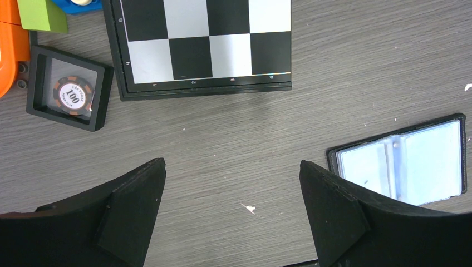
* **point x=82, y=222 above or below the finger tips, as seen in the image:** Below
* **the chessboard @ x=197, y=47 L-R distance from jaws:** Left: 3 cm
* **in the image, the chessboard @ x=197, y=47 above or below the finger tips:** Above
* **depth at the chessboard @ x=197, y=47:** 21 cm
